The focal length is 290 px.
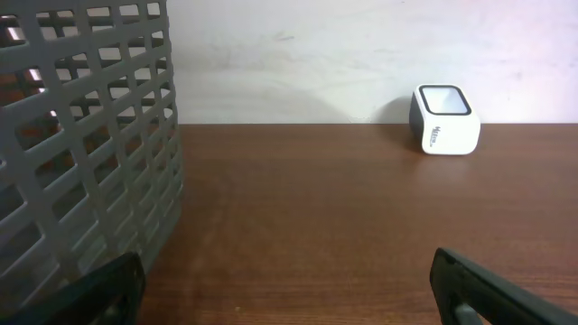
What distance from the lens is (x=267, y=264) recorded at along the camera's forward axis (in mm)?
304

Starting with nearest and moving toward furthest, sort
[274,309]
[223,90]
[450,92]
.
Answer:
1. [274,309]
2. [450,92]
3. [223,90]

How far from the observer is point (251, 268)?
0.979ft

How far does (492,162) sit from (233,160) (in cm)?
42.5

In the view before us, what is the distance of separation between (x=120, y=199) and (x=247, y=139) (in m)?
0.35

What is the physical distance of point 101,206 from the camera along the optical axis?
0.649 ft

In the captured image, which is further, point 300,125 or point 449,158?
point 300,125

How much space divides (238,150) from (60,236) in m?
0.37

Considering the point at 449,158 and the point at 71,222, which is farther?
the point at 449,158

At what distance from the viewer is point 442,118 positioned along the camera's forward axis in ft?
1.56

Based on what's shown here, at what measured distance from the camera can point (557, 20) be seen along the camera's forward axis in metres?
0.51

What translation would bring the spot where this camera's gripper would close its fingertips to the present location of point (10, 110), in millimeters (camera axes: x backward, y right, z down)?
(-33, -123, -57)

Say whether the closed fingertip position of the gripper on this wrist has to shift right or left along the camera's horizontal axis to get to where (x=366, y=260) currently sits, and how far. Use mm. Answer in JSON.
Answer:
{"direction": "right", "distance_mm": 80}

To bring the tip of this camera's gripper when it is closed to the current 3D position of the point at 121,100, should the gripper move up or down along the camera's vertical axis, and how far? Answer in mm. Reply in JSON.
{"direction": "up", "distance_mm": 79}

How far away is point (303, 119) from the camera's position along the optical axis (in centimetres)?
62.8

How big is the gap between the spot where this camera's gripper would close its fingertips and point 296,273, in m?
0.21

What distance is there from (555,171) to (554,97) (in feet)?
0.74

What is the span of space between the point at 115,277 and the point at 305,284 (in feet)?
0.75

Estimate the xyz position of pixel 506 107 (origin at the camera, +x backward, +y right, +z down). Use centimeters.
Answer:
(-59.1, 43.9, -11.2)

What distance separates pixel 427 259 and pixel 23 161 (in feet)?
1.10

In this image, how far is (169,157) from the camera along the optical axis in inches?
12.11

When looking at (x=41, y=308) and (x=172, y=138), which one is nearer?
(x=41, y=308)

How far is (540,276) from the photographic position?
0.935 feet

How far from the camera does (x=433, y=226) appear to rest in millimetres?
349

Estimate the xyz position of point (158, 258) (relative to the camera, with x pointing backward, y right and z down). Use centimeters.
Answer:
(-31.3, -14.2, 10.3)

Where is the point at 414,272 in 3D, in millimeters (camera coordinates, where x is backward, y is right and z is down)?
(-292, 125, 109)

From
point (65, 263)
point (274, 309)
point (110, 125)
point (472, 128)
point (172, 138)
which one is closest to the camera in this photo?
point (65, 263)
